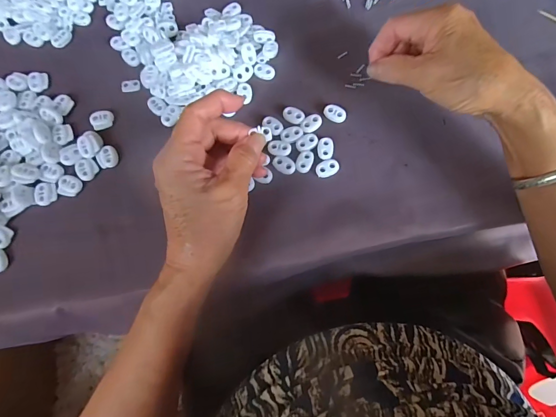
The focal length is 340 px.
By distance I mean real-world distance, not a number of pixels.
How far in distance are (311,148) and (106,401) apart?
25.8 centimetres

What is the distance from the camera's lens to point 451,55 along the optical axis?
24.5 centimetres

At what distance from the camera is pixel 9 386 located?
670 millimetres

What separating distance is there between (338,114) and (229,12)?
0.558ft

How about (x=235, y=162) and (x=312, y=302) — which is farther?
(x=312, y=302)

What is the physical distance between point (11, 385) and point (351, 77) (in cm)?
80.7

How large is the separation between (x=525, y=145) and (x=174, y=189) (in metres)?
0.26

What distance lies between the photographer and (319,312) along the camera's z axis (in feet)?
1.37

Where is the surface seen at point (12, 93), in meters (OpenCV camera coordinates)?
(-0.271, -0.118, 0.372)

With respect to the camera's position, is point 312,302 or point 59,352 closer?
point 312,302

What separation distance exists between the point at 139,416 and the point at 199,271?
10.7cm

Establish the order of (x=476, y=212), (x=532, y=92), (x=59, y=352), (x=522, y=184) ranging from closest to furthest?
(x=532, y=92), (x=522, y=184), (x=476, y=212), (x=59, y=352)

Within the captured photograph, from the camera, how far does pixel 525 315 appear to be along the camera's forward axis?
354mm

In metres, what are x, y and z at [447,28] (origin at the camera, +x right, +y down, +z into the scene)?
(0.127, -0.135, 0.248)

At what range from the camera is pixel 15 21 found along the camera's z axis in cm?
39.4

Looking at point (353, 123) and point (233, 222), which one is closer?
point (233, 222)

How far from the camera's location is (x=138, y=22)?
0.37 m

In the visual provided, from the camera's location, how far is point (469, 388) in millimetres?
252

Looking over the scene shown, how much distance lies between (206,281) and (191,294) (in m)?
0.01

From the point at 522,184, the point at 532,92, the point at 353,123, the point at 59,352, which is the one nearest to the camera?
the point at 532,92

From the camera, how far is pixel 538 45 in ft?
1.14

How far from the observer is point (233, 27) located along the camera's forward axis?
0.36 meters

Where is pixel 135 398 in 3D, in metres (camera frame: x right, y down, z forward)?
(-0.096, 0.130, 0.241)
